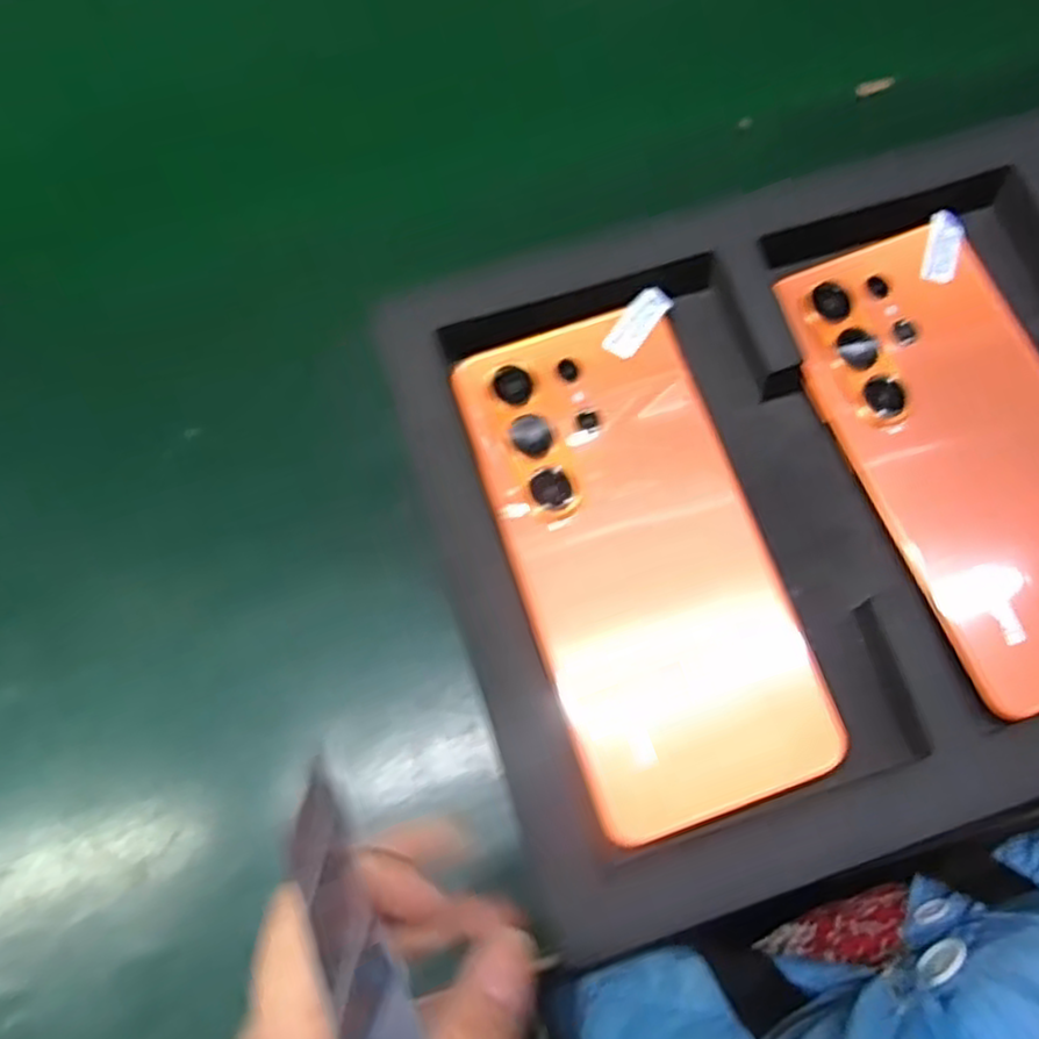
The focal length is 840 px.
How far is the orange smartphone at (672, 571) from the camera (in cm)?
27.3
